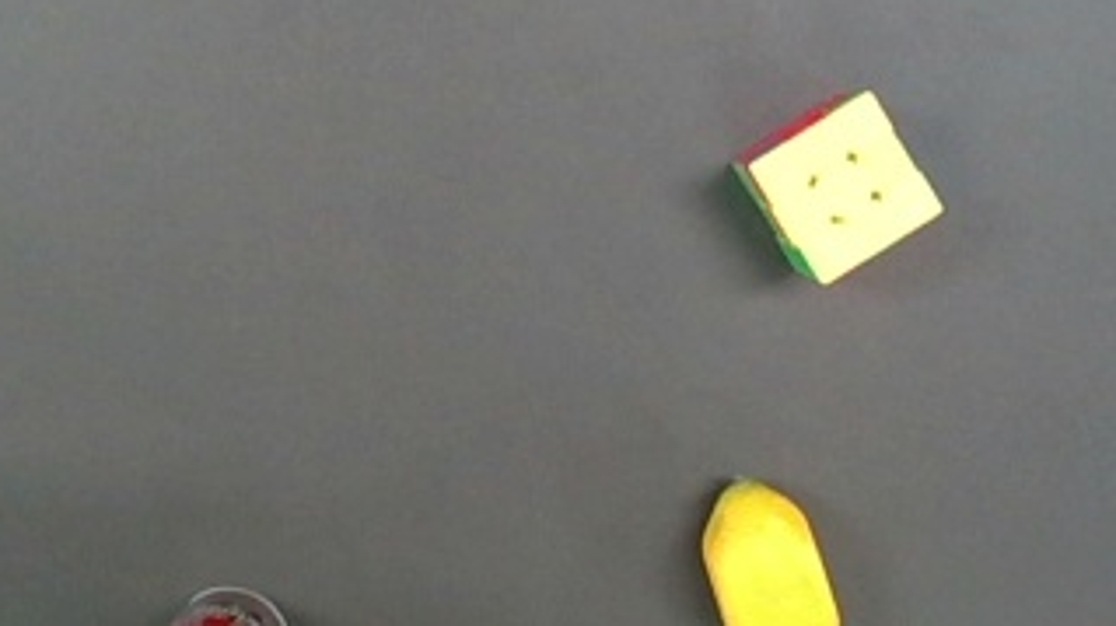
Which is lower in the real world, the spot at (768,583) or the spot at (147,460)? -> The spot at (147,460).
